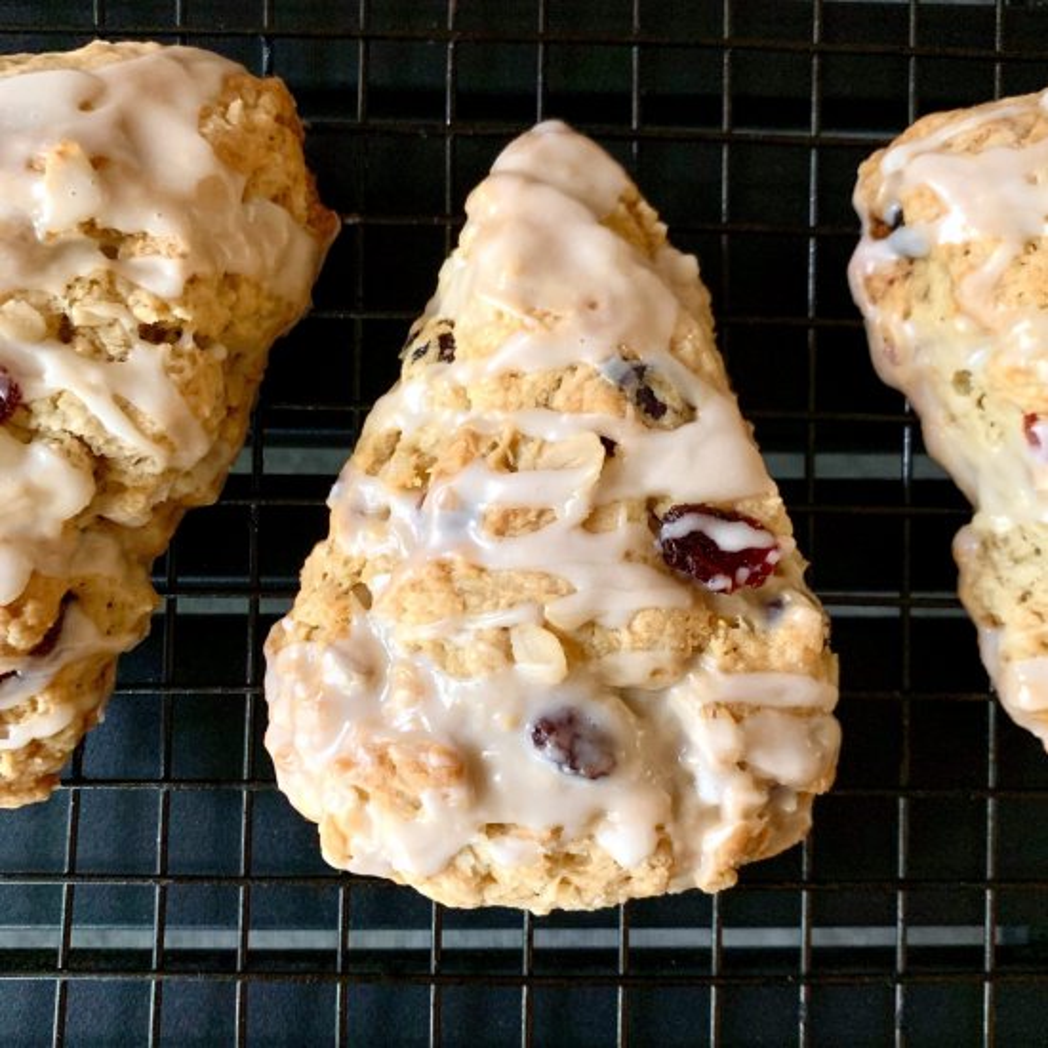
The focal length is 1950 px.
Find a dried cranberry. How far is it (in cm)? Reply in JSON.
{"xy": [717, 547], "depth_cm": 25.8}
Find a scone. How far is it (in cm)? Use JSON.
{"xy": [553, 580], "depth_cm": 25.6}
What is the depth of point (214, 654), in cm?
32.1
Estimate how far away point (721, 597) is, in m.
0.261
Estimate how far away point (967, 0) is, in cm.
32.5
